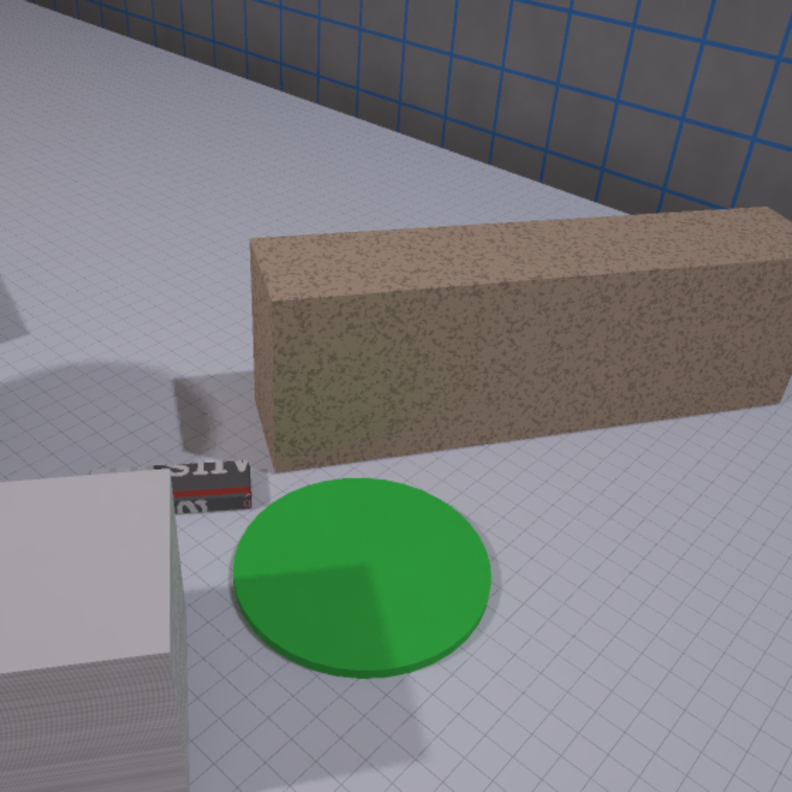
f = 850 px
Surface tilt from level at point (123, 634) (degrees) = 0
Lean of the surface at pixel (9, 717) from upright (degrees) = 0
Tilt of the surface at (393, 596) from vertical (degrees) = 90
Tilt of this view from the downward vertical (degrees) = 55
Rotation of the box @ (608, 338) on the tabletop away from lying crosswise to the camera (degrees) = 17
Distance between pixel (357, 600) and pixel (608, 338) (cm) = 15
